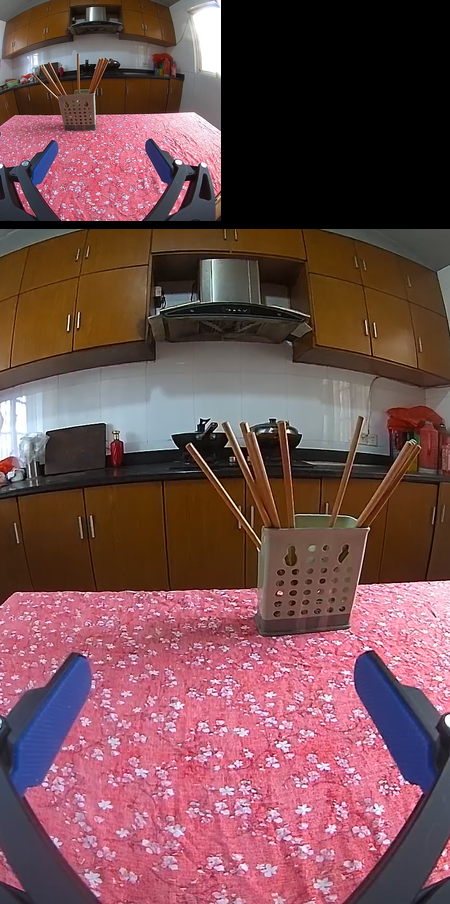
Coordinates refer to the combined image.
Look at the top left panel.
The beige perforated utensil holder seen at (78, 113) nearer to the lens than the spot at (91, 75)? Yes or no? yes
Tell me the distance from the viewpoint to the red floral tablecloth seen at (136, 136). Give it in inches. 14.4 in
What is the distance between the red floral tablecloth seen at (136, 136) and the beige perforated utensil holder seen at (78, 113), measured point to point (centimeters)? 22.2 cm
